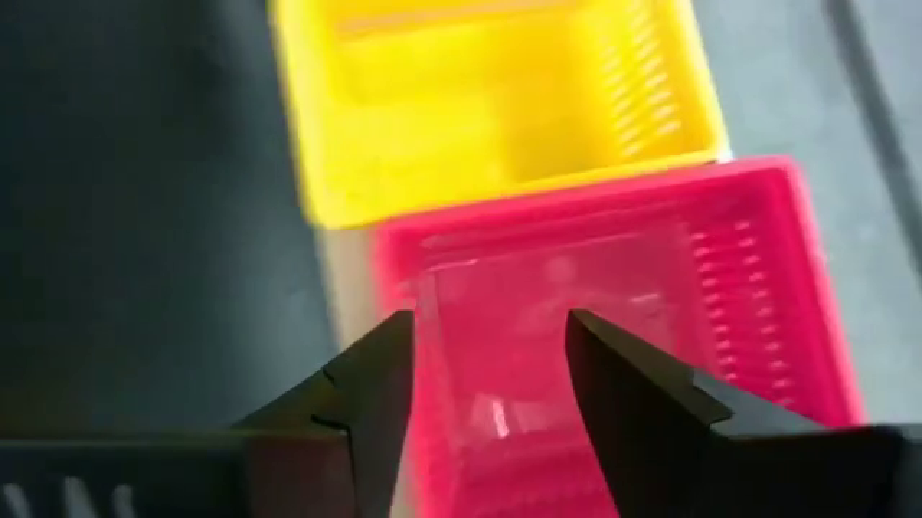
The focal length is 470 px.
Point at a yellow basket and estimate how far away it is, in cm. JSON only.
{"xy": [468, 100], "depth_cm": 24.4}
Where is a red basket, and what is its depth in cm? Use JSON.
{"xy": [677, 251], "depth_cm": 22.8}
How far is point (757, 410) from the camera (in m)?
0.065
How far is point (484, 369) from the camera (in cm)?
22.2
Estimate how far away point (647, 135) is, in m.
0.216
